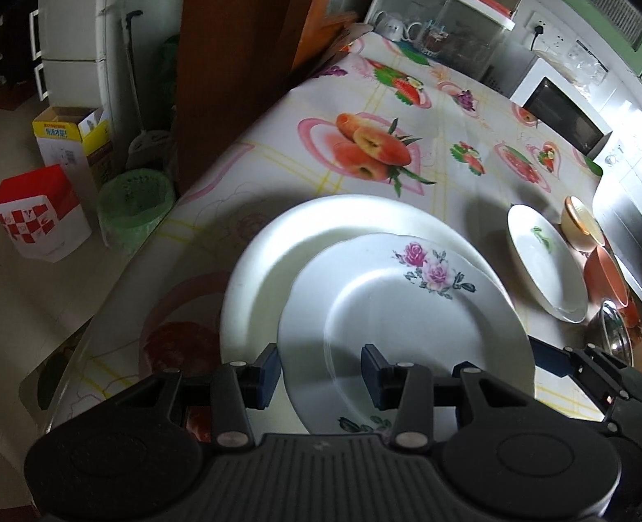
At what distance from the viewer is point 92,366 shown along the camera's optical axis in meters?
0.142

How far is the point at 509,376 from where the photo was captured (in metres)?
0.163

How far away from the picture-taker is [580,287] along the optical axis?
0.311 metres

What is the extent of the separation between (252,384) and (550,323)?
353mm

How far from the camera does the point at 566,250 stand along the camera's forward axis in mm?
346

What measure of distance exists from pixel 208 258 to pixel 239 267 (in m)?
0.048

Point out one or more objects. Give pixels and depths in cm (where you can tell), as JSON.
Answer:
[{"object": "rose-patterned plate", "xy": [404, 321], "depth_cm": 18.2}, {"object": "green motif", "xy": [545, 241], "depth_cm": 36.0}, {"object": "green bin", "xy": [133, 206], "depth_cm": 88.8}, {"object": "fruit-print tablecloth", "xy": [363, 116], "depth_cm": 39.1}, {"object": "metal bowl", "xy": [618, 333]}, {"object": "larger plain white plate", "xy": [273, 255], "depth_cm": 17.9}]

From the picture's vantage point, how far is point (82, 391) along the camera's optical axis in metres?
0.131

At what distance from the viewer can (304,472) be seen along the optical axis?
0.049 m

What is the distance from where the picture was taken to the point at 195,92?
56.6 centimetres

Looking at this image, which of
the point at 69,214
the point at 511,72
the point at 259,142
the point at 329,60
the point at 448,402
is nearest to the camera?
the point at 448,402

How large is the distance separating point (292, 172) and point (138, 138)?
103.8 cm

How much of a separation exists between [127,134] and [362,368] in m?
1.231

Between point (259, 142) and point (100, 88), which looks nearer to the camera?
point (259, 142)

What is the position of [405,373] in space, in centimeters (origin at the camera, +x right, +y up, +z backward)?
(3.1, -4.0, -10.2)

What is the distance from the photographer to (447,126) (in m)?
0.479

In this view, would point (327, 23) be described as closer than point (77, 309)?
Yes

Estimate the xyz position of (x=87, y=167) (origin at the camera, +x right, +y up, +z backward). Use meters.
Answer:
(-0.812, 0.341, -0.803)
